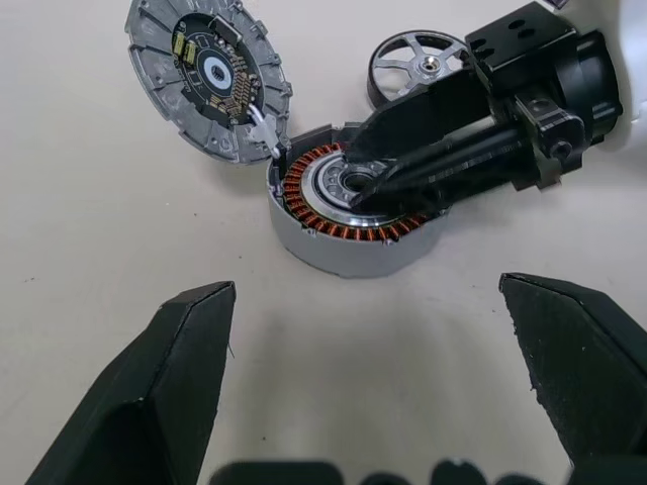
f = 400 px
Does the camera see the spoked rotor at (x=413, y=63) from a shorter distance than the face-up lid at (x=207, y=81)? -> no
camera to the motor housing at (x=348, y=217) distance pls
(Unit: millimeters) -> 169 millimeters
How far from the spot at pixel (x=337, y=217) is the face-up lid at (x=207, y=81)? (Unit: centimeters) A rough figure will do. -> 8 centimeters
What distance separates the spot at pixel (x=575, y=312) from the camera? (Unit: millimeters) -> 75 millimeters
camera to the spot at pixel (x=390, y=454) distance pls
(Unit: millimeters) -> 134 millimeters
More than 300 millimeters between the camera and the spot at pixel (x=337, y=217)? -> no
